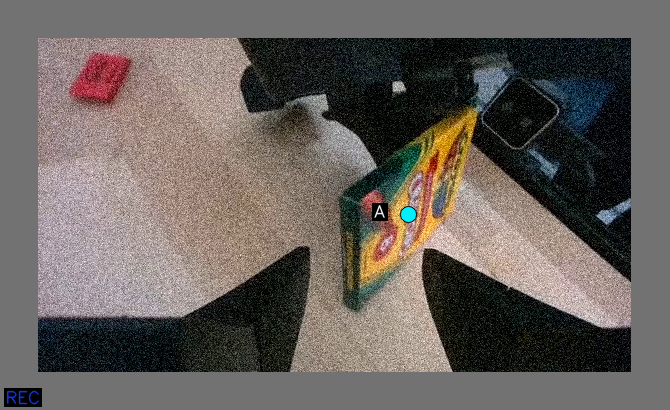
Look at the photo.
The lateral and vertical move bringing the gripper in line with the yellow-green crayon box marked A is 24mm to the right and 4mm up.
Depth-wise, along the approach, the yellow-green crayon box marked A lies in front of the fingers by 37mm.
